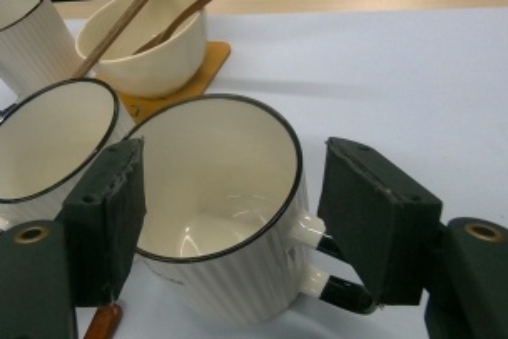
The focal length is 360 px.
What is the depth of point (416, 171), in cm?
22.7
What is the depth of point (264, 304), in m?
0.171
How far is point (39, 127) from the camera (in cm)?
23.2
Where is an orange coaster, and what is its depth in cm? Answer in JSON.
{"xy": [216, 57], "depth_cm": 35.8}
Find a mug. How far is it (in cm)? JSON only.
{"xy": [229, 232], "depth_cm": 23.0}
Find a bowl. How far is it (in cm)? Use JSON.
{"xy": [146, 75], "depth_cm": 29.5}
